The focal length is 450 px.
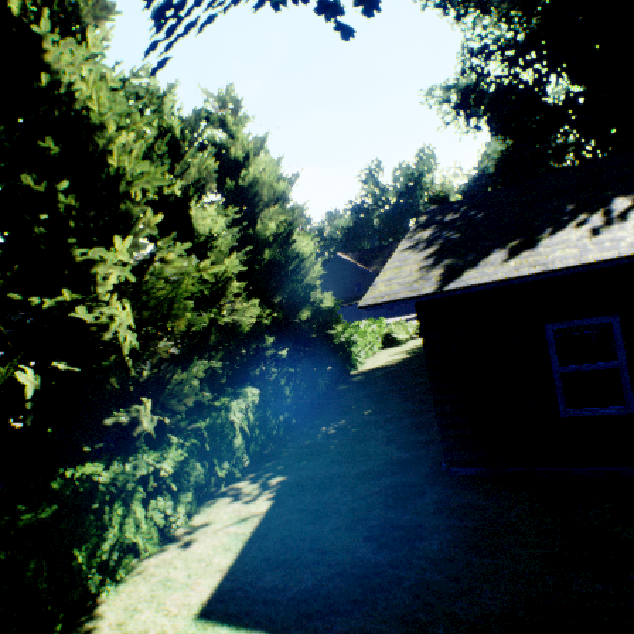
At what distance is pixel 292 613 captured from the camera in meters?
5.61

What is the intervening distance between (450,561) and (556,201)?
282 inches

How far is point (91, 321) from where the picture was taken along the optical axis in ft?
27.2

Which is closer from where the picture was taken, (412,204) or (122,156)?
(122,156)

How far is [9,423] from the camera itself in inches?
332

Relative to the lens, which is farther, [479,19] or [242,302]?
[479,19]

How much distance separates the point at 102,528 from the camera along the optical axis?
6.68 metres

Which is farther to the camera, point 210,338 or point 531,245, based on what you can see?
point 210,338

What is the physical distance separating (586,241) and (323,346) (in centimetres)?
1421

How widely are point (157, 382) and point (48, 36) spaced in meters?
7.27

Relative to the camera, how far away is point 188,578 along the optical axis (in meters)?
6.85

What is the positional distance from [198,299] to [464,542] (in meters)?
11.0

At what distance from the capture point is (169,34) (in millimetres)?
7789

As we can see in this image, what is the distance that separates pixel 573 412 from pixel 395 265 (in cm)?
408

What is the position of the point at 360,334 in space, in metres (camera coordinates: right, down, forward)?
(2.49, 1.07, 26.56)

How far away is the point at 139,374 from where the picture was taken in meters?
9.61

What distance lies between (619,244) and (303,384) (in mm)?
11168

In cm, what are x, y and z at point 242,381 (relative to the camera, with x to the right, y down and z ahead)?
(-240, 209, 1443)

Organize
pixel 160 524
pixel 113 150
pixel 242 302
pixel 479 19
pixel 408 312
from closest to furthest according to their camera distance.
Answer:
pixel 160 524
pixel 113 150
pixel 242 302
pixel 479 19
pixel 408 312

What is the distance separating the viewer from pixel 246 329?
47.2 ft

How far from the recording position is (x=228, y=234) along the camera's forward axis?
51.5ft

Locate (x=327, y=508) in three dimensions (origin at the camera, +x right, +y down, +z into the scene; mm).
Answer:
(189, 3578, 8349)

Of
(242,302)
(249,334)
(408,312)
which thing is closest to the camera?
(249,334)
